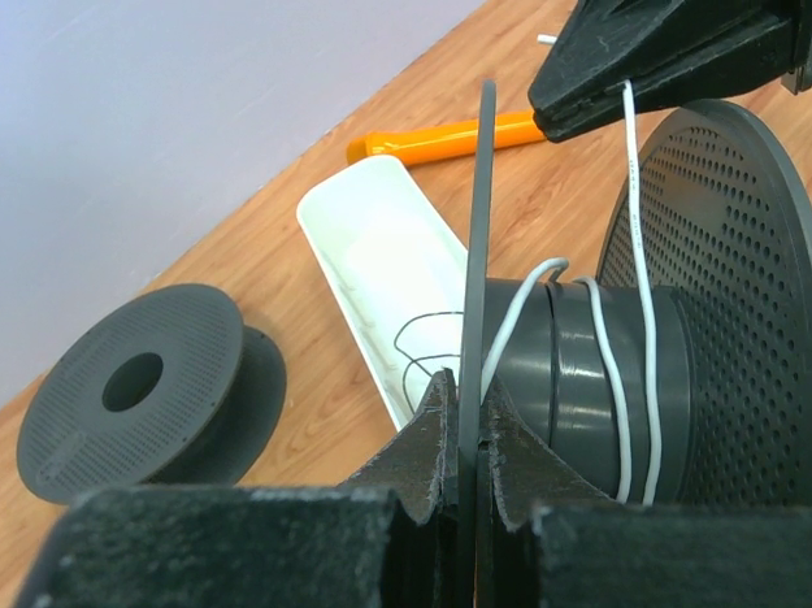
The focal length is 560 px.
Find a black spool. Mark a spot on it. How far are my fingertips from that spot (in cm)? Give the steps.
Where the fingertips would meet: pixel (468, 383), depth ~ 14.9 cm
Black spool: pixel (159, 396), depth ~ 42.7 cm
Ahead = object depth - fingertip depth = 42.7 - 14.9 = 27.8 cm
Right of the fingertips ~ -23.9 cm
Down from the fingertips ~ 4.4 cm
Total distance = sqrt(ahead**2 + right**2 + down**2) = sqrt(27.8**2 + (-23.9)**2 + 4.4**2) = 36.9 cm
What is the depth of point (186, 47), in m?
0.570
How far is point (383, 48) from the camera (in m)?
0.735
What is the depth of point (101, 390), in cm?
45.1
